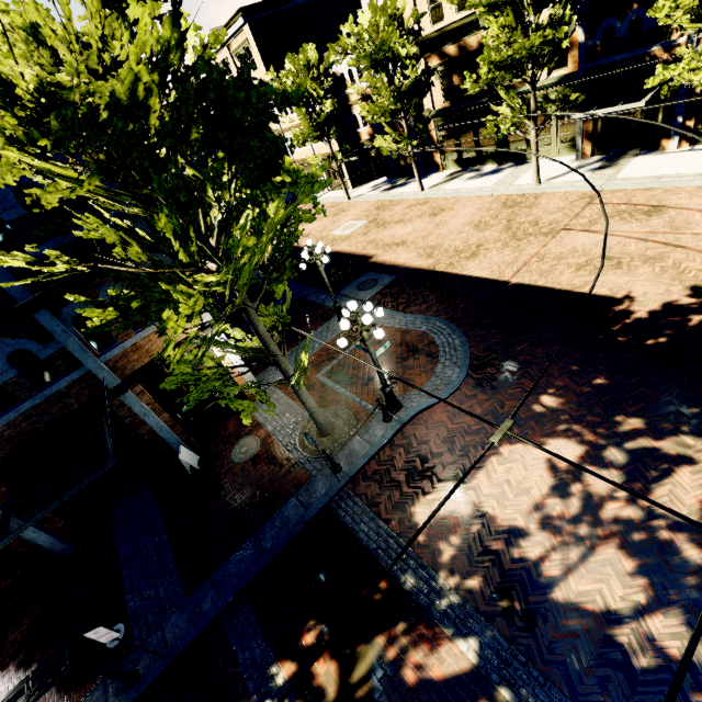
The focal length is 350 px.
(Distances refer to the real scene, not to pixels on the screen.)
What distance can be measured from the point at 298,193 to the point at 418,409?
6250 millimetres

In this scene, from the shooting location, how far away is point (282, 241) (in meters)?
6.86

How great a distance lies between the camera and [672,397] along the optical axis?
7.71 meters

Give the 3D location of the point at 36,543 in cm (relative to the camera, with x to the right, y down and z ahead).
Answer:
(-900, 551, 1005)

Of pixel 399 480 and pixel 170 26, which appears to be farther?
pixel 399 480

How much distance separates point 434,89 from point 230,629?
1156 inches

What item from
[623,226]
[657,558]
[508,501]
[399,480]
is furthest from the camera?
[623,226]

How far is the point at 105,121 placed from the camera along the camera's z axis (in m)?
4.05

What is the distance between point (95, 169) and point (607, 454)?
1002 cm

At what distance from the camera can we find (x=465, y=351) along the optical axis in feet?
36.0

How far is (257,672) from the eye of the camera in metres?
6.49

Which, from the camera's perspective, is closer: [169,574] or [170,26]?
[170,26]

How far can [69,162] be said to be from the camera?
4820 millimetres

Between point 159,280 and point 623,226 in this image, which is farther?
point 623,226

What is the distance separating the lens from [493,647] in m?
5.64

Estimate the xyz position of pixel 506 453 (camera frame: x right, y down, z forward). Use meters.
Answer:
(3.55, 2.35, 8.04)

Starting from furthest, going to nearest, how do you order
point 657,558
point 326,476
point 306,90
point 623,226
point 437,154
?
point 437,154 > point 306,90 > point 623,226 > point 326,476 > point 657,558

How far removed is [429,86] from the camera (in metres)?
20.2

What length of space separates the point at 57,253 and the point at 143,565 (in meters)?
7.87

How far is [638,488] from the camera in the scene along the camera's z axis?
21.7 feet

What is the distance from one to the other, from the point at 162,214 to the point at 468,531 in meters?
7.71

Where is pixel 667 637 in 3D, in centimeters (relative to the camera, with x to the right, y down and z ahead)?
(458, 415, 508)

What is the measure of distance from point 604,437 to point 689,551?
2.33 meters
